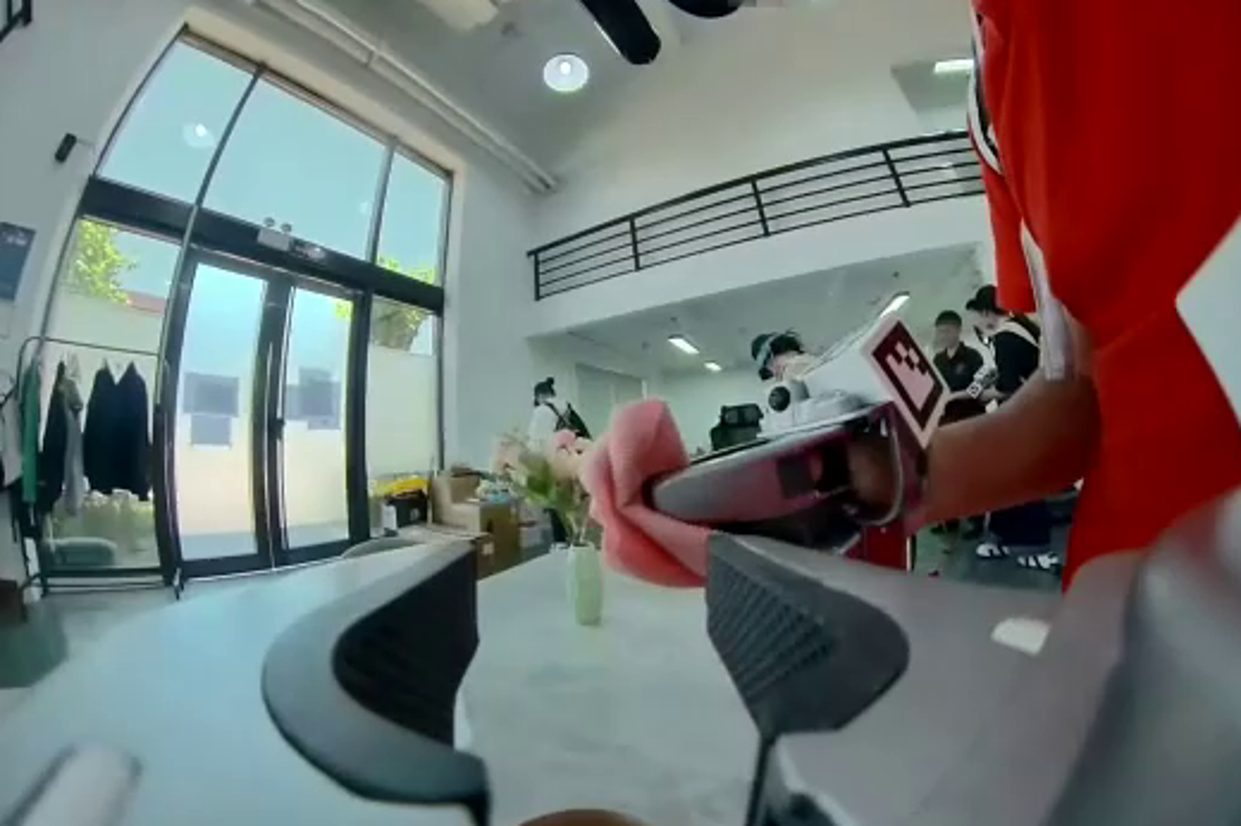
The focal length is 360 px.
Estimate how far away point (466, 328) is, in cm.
399.8
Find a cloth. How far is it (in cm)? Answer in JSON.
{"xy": [664, 550], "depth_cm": 14.9}
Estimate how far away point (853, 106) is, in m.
3.185
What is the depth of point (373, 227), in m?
3.286
